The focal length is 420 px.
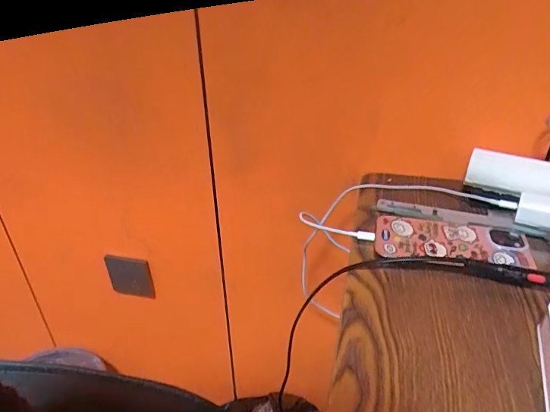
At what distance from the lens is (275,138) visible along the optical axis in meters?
0.442

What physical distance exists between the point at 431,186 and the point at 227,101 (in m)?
0.278

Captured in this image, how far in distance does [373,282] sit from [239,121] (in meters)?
0.190

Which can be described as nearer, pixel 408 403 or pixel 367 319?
pixel 408 403

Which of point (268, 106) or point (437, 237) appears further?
point (437, 237)

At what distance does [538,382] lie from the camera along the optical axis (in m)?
0.292

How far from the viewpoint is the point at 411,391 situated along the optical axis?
292 millimetres

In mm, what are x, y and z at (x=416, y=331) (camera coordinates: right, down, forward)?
(110, 97, 329)

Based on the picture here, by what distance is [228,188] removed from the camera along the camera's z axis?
1.969 ft

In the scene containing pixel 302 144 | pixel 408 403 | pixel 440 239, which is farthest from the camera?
pixel 302 144

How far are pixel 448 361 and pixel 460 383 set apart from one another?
0.017m

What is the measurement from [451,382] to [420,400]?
2.8cm

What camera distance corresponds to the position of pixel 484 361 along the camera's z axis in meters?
0.308

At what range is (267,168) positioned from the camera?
51.9 centimetres

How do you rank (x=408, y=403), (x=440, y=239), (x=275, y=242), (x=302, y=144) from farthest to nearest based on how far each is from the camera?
(x=275, y=242) → (x=302, y=144) → (x=440, y=239) → (x=408, y=403)

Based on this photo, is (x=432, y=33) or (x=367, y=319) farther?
(x=432, y=33)

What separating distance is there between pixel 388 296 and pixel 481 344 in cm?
7.7

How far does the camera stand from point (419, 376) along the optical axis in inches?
11.78

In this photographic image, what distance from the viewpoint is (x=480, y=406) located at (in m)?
0.283

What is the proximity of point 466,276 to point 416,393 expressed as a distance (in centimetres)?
13.7

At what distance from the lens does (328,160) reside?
1.769 feet

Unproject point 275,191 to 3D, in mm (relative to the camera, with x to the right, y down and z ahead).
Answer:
(0, -20, 582)

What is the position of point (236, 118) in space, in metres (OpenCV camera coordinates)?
(-0.035, -0.079, 0.382)
